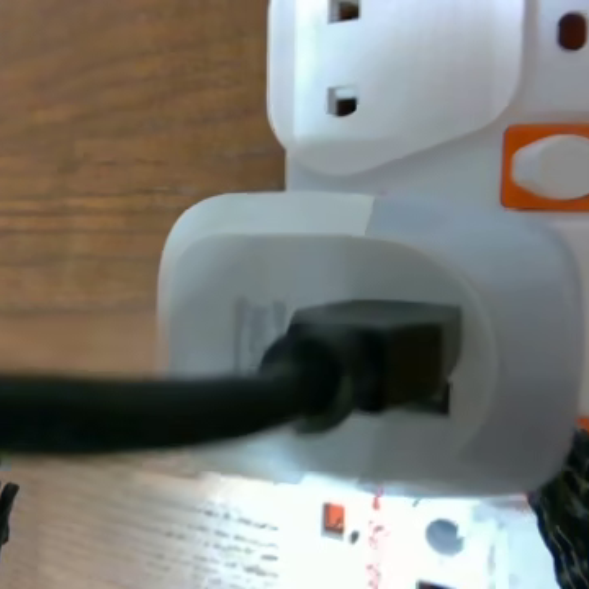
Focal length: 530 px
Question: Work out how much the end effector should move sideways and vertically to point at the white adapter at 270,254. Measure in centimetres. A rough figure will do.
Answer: 0 cm right, 4 cm up.

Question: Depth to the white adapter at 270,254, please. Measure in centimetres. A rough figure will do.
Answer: 8 cm.

